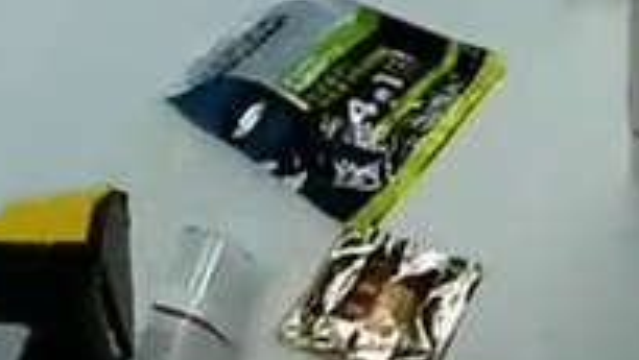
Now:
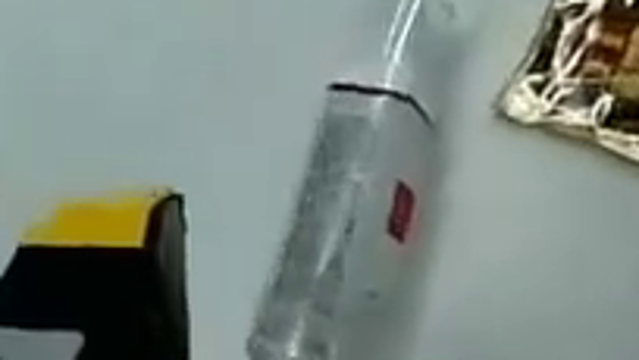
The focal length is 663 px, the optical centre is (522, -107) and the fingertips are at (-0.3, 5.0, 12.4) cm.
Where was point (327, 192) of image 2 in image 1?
out of view
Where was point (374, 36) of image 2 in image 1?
[184, 273]
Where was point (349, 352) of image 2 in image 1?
out of view
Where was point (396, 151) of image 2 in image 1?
[195, 359]
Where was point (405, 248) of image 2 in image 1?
out of view
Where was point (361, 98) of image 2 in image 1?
[172, 319]
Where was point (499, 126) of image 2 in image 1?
[280, 346]
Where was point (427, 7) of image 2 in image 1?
[228, 254]
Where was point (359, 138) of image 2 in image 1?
[170, 347]
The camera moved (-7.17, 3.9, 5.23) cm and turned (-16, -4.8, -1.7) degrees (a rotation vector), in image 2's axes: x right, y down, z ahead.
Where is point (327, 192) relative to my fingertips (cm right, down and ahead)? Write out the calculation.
In image 1: out of view, so can't triangulate
Estimated depth ≈ 15.2 cm
Right of the camera ≈ -5.0 cm
Down from the camera ≈ 7.6 cm
Offset = (right, down, depth) - fingertips = (-5.0, 7.6, 15.2) - (-0.3, 5.0, 12.4) = (-4.7, 2.6, 2.8) cm
Would closing now pinch that exact spot? no
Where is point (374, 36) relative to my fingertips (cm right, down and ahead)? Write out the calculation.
In image 1: (184, 273)
Lens distortion: too large to triangulate
Estimated depth ≈ 18.9 cm
Right of the camera ≈ -4.4 cm
Down from the camera ≈ 4.2 cm
Offset = (right, down, depth) - fingertips = (-4.4, 4.2, 18.9) - (-0.3, 5.0, 12.4) = (-4.1, -0.8, 6.5) cm
Would closing now pinch that exact spot? no
